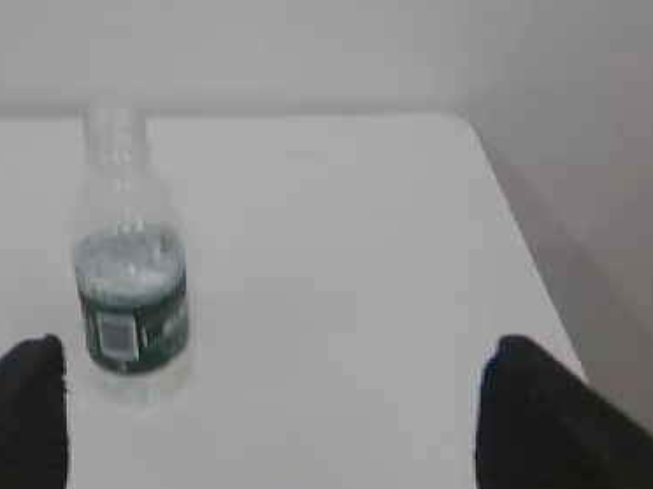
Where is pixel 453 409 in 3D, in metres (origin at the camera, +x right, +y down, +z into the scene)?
(0.073, 0.095, 0.511)

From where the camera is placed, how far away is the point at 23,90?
71.4 centimetres

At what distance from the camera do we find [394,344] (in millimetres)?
548

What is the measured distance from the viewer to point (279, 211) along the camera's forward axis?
2.109 feet

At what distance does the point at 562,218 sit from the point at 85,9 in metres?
0.480

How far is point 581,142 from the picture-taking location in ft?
2.570

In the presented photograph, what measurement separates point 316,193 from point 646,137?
0.320 metres

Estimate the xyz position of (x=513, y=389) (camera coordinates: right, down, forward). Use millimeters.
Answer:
(23, 18, 109)

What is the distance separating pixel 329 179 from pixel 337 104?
0.338 feet

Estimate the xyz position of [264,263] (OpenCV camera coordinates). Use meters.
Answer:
(-0.043, 0.013, 0.599)

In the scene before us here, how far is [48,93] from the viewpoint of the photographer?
2.358 feet

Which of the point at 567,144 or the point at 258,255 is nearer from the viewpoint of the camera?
the point at 258,255

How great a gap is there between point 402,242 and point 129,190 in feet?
0.824

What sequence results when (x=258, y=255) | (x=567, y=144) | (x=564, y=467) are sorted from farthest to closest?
(x=567, y=144) → (x=258, y=255) → (x=564, y=467)

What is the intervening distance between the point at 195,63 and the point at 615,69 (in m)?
0.353

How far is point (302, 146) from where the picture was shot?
711 mm

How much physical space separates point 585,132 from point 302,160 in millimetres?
263

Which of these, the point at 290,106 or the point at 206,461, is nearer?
the point at 206,461

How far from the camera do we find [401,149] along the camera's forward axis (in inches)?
28.14

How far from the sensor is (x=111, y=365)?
47.8 centimetres

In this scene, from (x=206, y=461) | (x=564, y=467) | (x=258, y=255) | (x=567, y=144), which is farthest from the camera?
(x=567, y=144)

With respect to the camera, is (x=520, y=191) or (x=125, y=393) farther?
(x=520, y=191)

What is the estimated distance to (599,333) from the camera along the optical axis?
0.953m
